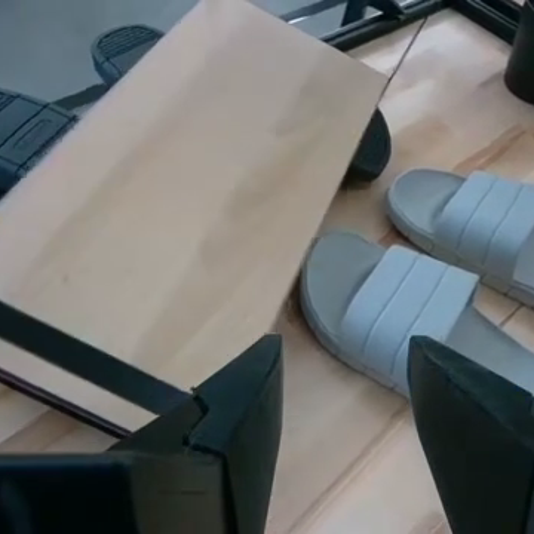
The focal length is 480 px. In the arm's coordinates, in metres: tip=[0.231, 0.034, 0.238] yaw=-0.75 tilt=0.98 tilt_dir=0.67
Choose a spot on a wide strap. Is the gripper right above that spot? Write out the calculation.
Wide strap: pixel (413, 297)
Going straight down, the gripper lands at: (236, 515)
Offset right in the picture ≈ 0.109 m
Offset up in the picture ≈ 0.137 m
Picture right, in the arm's axes = (cos(yaw), sin(yaw)) = (cos(-0.75), sin(-0.75)) = (0.732, -0.682)
Picture up, in the arm's axes = (-sin(yaw), cos(yaw)) = (0.682, 0.732)
Move = offset right × picture right + offset up × picture up = 0.109 × (0.732, -0.682) + 0.137 × (0.682, 0.732) = (0.173, 0.026) m
Target = tip + move = (0.231, 0.034) + (0.173, 0.026) = (0.404, 0.060) m
Length of the move = √(0.173² + 0.026²) = 0.175 m
Lined up (within 0.02 m)? 0.175 ≥ 0.02, so no
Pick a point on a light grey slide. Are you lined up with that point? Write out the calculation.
Light grey slide: pixel (472, 220)
Going straight down, the gripper lands at: (236, 515)
Offset right in the picture ≈ 0.173 m
Offset up in the picture ≈ 0.223 m
Picture right, in the arm's axes = (cos(yaw), sin(yaw)) = (cos(-0.75), sin(-0.75)) = (0.732, -0.682)
Picture up, in the arm's axes = (-sin(yaw), cos(yaw)) = (0.682, 0.732)
Move = offset right × picture right + offset up × picture up = 0.173 × (0.732, -0.682) + 0.223 × (0.682, 0.732) = (0.279, 0.045) m
Target = tip + move = (0.231, 0.034) + (0.279, 0.045) = (0.510, 0.079) m
Length of the move = √(0.279² + 0.045²) = 0.283 m
Lined up (within 0.02 m)? 0.283 ≥ 0.02, so no
